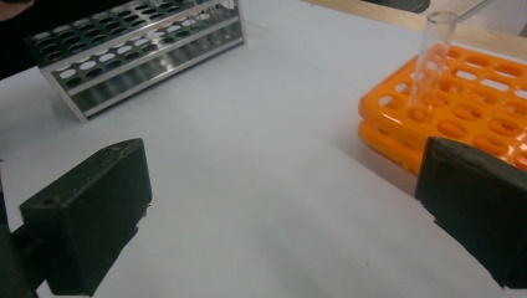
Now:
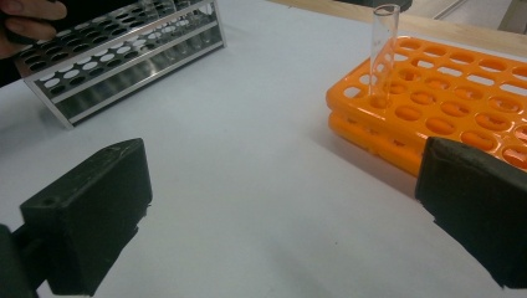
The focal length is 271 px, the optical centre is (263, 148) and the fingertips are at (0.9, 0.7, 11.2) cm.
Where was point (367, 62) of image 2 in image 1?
[404, 70]
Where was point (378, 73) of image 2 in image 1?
[419, 83]
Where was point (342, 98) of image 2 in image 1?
[376, 107]
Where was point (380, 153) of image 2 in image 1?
[415, 168]
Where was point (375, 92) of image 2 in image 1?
[414, 103]
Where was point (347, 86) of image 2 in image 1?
[382, 94]
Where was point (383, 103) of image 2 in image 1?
[421, 116]
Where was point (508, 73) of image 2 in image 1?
out of view
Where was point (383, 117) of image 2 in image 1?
[419, 130]
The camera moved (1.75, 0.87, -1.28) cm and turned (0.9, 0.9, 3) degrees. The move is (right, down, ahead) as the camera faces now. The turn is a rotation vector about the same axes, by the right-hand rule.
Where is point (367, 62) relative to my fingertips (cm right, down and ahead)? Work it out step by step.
Same point in image 1: (404, 70)
Lens distortion: small
With the camera's turn undone = (404, 70) rotated by (-0.9, -0.9, -3) degrees = (394, 68)
Parallax in x = 394 - 367 = 27 px
Pixels from centre = 394 - 263 = 131 px
Depth = (focal length × move right - pixels from centre × move ahead) / parallax = (271 × 1.75 - 131 × (-1.28)) / 27 = (474.25 - (-167.68)) / 27 = 641.93 / 27 = 23.8 cm
Right of the camera = (x - centre x) × depth / focal length = (367 - 263) × 23.8 / 271 = 9.1 cm
Down from the camera = (y - centre y) × depth / focal length = (62 - 148) × 23.8 / 271 = -7.6 cm
From the fingertips = (right, down, depth) - fingertips = (9.1, -7.6, 23.8) - (0.9, 0.7, 11.2) = (8.2, -8.3, 12.6) cm
Between the fingers? no
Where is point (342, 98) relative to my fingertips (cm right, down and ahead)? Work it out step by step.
Same point in image 1: (376, 107)
Lens distortion: small
With the camera's turn undone = (376, 107) rotated by (-0.9, -0.9, -3) degrees = (369, 106)
Parallax in x = 369 - 342 = 27 px
Pixels from centre = 369 - 263 = 106 px
Depth = (focal length × move right - pixels from centre × move ahead) / parallax = (271 × 1.75 - 106 × (-1.28)) / 27 = (474.25 - (-135.68)) / 27 = 609.93 / 27 = 22.6 cm
Right of the camera = (x - centre x) × depth / focal length = (342 - 263) × 22.6 / 271 = 6.6 cm
Down from the camera = (y - centre y) × depth / focal length = (98 - 148) × 22.6 / 271 = -4.2 cm
From the fingertips = (right, down, depth) - fingertips = (6.6, -4.2, 22.6) - (0.9, 0.7, 11.2) = (5.7, -4.9, 11.4) cm
Between the fingers? no
